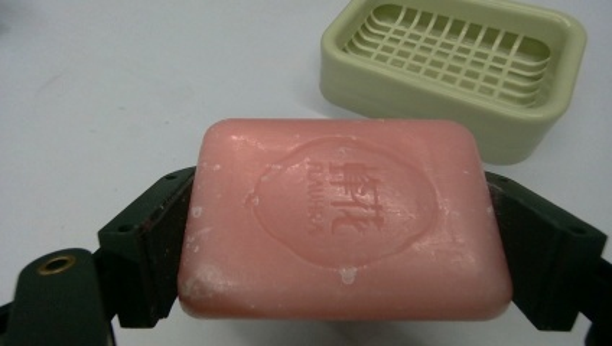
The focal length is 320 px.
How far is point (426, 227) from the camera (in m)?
0.070
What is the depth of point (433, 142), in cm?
8.1
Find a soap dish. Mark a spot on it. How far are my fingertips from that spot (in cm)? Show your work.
Where the fingertips would meet: pixel (330, 191), depth ≈ 11.2 cm
Soap dish: pixel (471, 61), depth ≈ 17.4 cm
Ahead = object depth − fingertip depth = 17.4 − 11.2 = 6.2 cm
Right of the fingertips ≈ 8.4 cm
Down from the fingertips ≈ -6.9 cm
Straight-line distance = √(ahead² + right² + down²) = √(6.2² + 8.4² + (-6.9)²) = 12.5 cm
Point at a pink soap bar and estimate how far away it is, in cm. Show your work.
Location: (341, 231)
Opposite edges: (188, 219), (494, 219)
Size in the image = 494 − 188 = 306 px
Actual size ≈ 7.1 cm
Depth = focal length × actual size / size in the image = 320 × 7.1 / 306 = 7.4 cm
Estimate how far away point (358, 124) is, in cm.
8.3
